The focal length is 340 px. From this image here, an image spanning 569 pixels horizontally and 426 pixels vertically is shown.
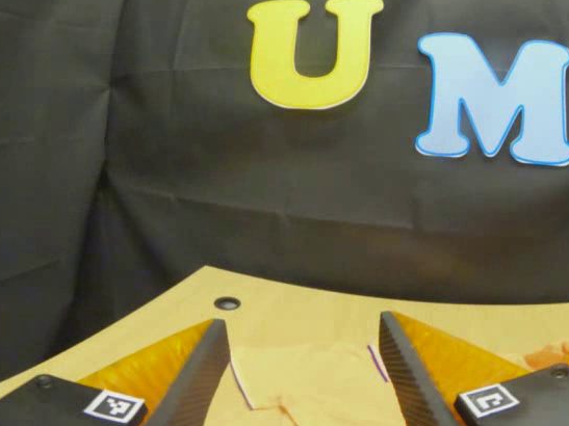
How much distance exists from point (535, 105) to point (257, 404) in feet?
2.680

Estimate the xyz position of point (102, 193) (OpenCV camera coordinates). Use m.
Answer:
(-0.625, -0.057, 1.020)

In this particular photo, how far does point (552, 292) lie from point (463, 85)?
61.2 cm

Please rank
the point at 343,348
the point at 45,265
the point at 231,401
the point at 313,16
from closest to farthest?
the point at 231,401
the point at 343,348
the point at 313,16
the point at 45,265

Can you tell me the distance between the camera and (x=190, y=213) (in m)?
0.923

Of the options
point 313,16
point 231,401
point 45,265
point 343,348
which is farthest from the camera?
point 45,265

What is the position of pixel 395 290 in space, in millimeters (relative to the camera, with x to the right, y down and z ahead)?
(265, 220, 758)

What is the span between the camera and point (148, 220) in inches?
38.67

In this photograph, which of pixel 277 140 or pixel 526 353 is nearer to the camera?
pixel 526 353

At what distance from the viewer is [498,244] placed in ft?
2.050

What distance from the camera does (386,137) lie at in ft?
2.295

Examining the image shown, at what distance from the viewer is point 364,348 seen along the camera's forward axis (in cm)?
55.5

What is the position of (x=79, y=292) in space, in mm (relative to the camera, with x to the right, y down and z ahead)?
(-705, 335, 967)

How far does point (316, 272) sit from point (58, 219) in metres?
0.798

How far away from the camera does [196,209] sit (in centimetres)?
91.4

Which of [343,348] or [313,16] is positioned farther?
[313,16]

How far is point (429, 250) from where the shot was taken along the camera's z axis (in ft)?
2.308

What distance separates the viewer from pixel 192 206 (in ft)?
3.000

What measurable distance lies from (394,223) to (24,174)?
1014 millimetres

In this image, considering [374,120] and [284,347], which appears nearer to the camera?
[284,347]

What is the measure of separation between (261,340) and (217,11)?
0.950 metres

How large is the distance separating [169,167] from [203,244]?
270 millimetres

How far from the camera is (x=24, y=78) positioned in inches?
26.14
